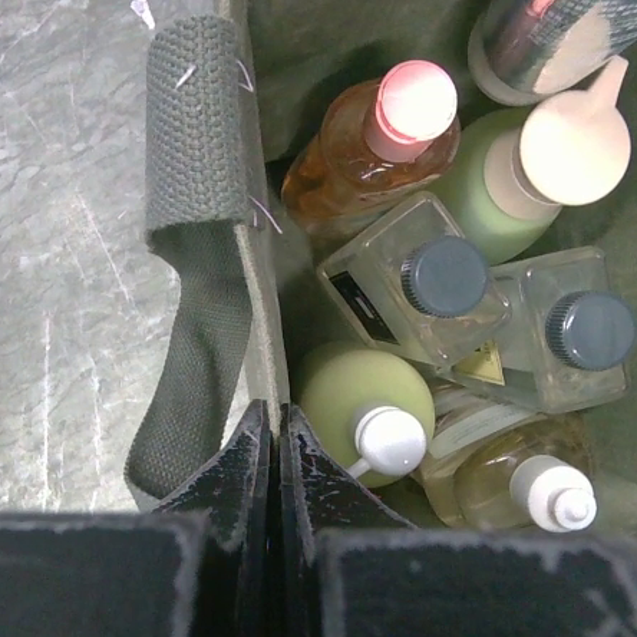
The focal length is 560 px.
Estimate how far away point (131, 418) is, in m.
0.41
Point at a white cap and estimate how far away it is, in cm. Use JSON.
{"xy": [550, 489], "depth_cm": 23.7}
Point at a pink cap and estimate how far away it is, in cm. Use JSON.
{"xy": [416, 98], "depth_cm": 20.8}
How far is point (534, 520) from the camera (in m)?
0.24
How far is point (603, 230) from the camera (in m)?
0.30
